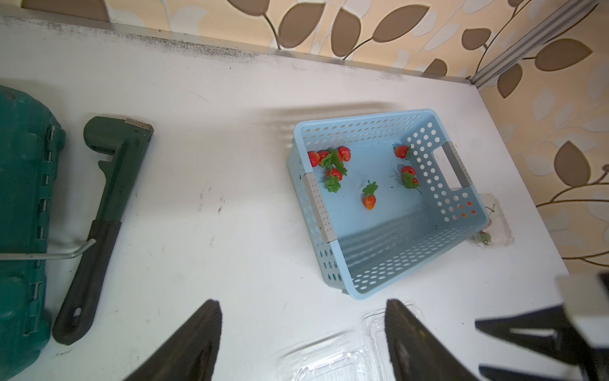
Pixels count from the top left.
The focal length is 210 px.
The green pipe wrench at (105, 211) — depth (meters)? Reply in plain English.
The green pipe wrench at (105, 211) lies at roughly 0.231m from the camera.
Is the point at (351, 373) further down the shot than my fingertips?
Yes.
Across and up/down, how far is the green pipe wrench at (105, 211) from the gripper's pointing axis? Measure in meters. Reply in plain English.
To center the green pipe wrench at (105, 211) on the tool axis, the gripper moves 0.216m to the left and 0.037m down.
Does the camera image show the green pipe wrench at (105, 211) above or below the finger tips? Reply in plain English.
In the camera image, the green pipe wrench at (105, 211) is above the finger tips.
